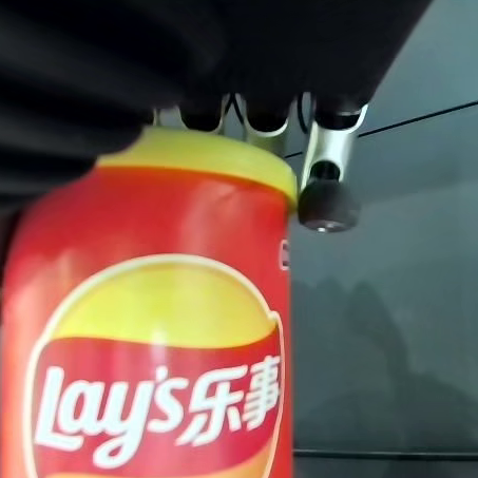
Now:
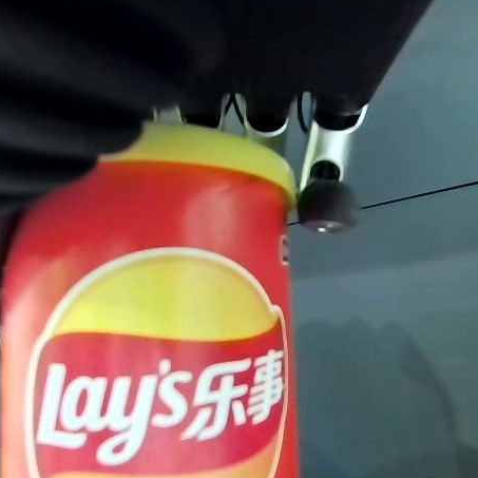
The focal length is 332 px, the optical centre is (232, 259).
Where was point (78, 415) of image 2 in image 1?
moved
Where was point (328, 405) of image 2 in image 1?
hidden
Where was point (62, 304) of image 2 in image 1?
moved
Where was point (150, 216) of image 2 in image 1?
moved
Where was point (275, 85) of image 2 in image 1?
on the gripper
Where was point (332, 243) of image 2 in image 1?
hidden
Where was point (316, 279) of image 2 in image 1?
hidden
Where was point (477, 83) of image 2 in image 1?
hidden
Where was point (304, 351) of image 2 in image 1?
hidden
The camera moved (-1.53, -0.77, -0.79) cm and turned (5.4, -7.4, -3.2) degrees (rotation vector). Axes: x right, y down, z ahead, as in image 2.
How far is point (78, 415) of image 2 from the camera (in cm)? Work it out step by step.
Same point in image 1: it moved, so can't triangulate
Depth: about 5.9 cm
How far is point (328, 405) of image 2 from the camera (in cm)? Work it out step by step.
Same point in image 1: hidden, so can't triangulate
Depth: about 22.9 cm
